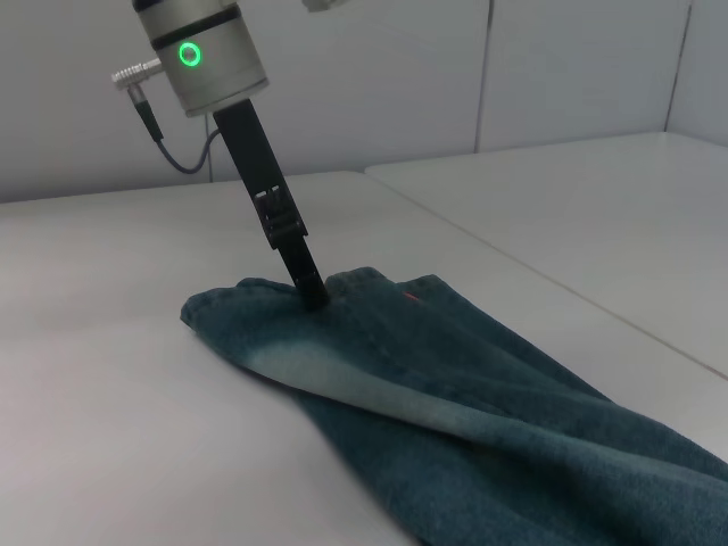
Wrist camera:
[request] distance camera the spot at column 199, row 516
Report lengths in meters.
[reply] From the lens, the spot at column 199, row 516 is about 0.345 meters away.
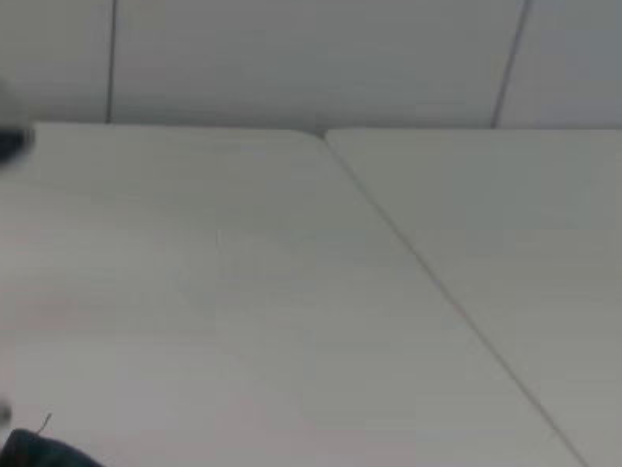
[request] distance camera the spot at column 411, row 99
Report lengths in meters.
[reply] From the lens, the spot at column 411, row 99 is about 0.932 meters away.
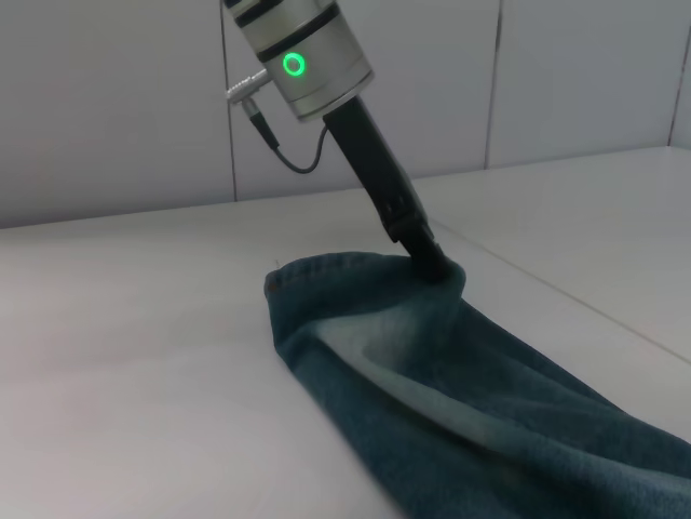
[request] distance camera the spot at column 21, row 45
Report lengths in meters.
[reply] From the lens, the spot at column 21, row 45 is about 0.704 meters away.
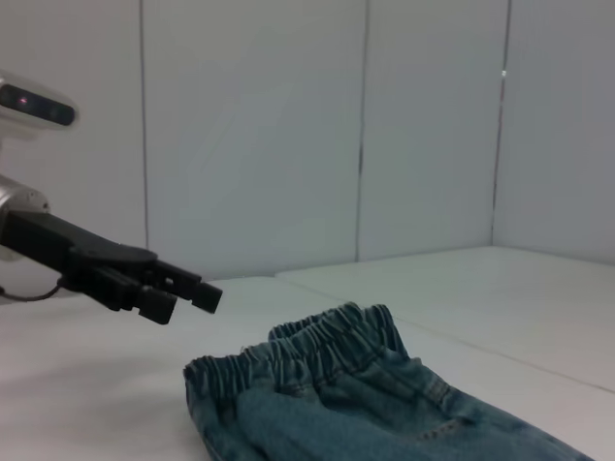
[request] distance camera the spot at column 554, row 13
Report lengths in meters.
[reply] From the lens, the spot at column 554, row 13 is about 1.161 meters away.
